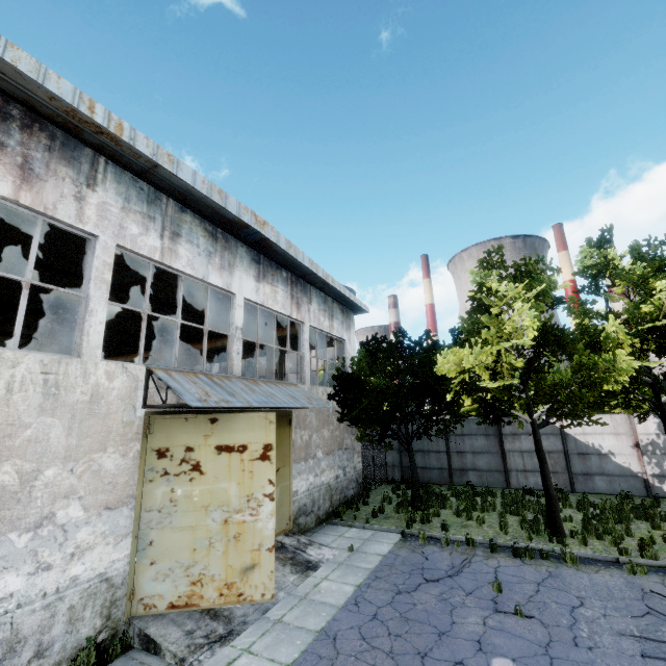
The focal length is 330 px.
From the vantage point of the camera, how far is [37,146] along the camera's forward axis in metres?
6.32

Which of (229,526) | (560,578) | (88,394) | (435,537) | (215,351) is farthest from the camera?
(215,351)

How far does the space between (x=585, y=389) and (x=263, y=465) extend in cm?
1115

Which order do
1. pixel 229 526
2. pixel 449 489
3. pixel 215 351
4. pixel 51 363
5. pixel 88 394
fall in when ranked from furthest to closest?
pixel 215 351, pixel 449 489, pixel 229 526, pixel 88 394, pixel 51 363

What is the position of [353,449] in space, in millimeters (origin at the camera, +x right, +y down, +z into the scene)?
(1016, 5809, 16672)

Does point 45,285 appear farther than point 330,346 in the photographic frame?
No

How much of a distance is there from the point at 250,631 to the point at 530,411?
35.4 feet

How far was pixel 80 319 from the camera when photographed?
6.70 metres

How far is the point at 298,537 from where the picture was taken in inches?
430

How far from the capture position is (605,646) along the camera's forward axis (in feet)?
19.4

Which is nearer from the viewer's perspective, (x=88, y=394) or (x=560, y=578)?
(x=88, y=394)

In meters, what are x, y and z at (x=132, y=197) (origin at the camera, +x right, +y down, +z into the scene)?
(-4.76, -3.22, 7.91)

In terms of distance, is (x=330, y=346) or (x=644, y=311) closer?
(x=644, y=311)

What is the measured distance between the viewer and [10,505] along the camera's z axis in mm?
5297

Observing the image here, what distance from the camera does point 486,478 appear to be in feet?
60.4

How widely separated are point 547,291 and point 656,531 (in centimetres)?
880

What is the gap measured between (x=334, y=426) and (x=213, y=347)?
8.79 m

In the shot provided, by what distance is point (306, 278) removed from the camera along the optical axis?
14.6m

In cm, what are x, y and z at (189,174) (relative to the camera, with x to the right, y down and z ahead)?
(-371, -412, 864)

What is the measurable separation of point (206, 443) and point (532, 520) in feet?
36.2

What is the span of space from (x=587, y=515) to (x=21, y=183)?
18220mm

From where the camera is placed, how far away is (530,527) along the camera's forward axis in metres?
11.3

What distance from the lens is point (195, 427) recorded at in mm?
7570
